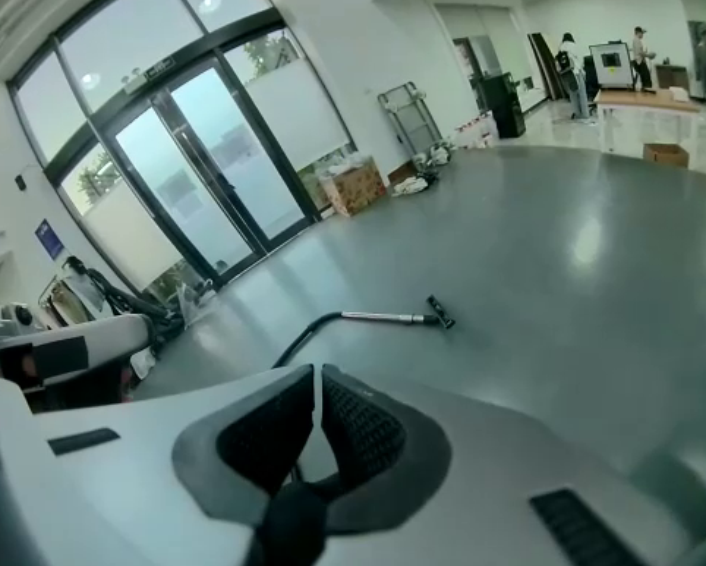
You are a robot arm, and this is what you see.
which one is more distant the spot at pixel 315,166 or the spot at pixel 467,364
=> the spot at pixel 315,166
What distance separates the spot at pixel 249,333 from the metal trolley seen at 406,120, in m?
=> 2.9 meters
Which has more distance from the camera: the metal trolley seen at 406,120 or the spot at pixel 249,333?
=> the metal trolley seen at 406,120
Please give distance of the spot at pixel 236,267 from the spot at pixel 315,166. [m]
=> 1.6 meters
What's the spatial distance between the spot at pixel 252,140 and the spot at pixel 467,364, in m?
=> 2.7 meters
Along the viewing direction, how far away is the spot at pixel 504,113, in m?
=> 2.7 meters
